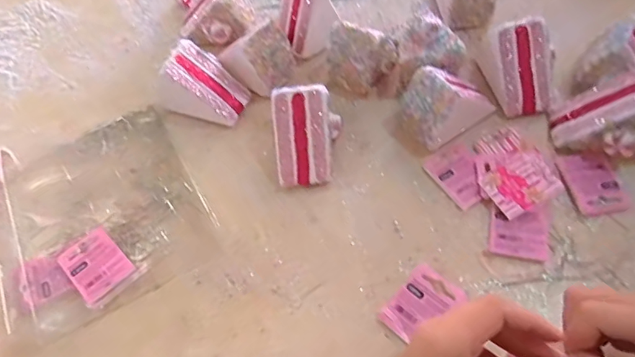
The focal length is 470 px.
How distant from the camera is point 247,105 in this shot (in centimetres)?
49.8

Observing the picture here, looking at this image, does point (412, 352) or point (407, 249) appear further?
point (407, 249)

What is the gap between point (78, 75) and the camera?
54.0 cm

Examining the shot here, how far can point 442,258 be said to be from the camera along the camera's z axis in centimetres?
39.7

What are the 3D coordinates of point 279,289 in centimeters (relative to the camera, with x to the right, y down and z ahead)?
(-3.1, 9.2, 39.2)

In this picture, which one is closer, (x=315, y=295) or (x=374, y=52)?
(x=315, y=295)

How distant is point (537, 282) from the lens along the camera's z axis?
0.38 m

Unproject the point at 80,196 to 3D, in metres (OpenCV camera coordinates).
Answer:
(-0.226, 0.017, 0.451)

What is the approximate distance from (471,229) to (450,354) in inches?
6.18

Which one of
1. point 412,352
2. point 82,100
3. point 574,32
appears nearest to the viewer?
point 412,352

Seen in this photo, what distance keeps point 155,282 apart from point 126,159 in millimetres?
141

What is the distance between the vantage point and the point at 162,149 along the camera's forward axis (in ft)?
1.56

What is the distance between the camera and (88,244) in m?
0.42

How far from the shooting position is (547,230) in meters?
0.40

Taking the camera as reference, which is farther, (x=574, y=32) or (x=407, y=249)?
(x=574, y=32)

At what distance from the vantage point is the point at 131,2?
0.61 m

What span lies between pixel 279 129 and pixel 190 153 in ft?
0.33

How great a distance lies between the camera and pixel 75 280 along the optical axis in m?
0.40

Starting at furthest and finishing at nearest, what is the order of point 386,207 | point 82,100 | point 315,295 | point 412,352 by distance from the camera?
1. point 82,100
2. point 386,207
3. point 315,295
4. point 412,352

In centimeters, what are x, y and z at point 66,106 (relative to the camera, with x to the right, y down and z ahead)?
(-27.3, -7.9, 51.5)

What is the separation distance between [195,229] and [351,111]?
7.93 inches

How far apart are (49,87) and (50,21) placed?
120 mm

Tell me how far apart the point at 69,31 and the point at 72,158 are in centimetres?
20.1
